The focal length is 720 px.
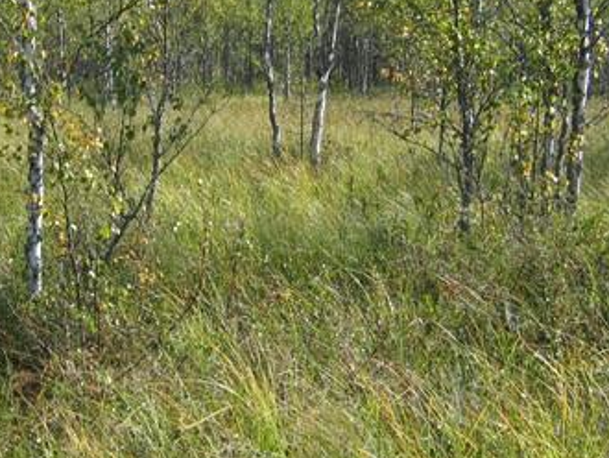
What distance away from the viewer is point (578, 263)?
16.2ft

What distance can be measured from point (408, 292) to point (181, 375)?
5.41 feet

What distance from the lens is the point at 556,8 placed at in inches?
284

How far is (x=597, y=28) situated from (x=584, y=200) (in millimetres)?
1755

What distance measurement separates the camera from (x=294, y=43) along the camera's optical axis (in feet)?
109

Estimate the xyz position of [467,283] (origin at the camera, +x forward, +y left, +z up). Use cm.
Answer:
(475, -103, -34)

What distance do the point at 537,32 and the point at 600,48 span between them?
978 mm

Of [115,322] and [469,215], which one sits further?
[469,215]

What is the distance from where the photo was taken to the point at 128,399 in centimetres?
331

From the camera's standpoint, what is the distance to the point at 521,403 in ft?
11.5

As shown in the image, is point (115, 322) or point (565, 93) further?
point (565, 93)

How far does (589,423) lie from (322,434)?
1133mm

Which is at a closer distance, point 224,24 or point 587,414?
point 587,414

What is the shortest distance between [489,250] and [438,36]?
6.58 ft

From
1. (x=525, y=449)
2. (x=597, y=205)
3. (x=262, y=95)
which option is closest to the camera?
(x=525, y=449)

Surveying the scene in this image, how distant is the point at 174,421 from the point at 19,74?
279 centimetres

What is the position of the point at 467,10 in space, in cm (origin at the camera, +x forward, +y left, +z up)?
(616, -137, 186)

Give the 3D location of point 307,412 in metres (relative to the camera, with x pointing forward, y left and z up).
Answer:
(3.23, 0.00, -0.80)

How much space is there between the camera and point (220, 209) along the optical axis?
22.8 feet

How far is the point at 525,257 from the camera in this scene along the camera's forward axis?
16.3 feet

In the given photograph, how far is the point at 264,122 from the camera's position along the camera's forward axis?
1789 cm

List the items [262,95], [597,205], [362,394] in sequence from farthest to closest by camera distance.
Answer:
[262,95] → [597,205] → [362,394]

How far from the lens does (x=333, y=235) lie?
5.88 m
